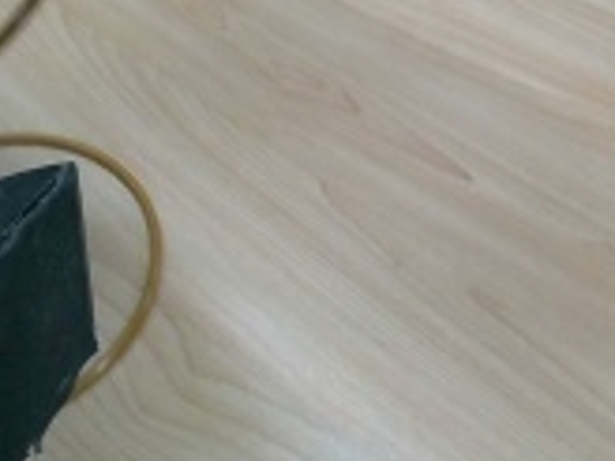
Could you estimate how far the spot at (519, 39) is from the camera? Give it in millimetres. around 460 millimetres
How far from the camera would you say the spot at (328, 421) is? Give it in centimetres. around 34.1 centimetres
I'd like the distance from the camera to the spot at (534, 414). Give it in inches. around 13.4 inches
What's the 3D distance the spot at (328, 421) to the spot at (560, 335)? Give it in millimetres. around 109 millimetres
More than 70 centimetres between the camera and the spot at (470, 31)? no
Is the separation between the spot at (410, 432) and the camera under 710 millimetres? yes
